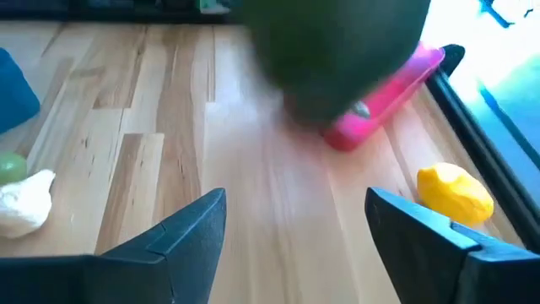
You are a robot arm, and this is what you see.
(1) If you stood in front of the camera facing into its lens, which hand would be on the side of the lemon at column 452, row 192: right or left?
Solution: left
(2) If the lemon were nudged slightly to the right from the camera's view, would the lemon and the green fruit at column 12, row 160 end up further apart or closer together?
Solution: further apart
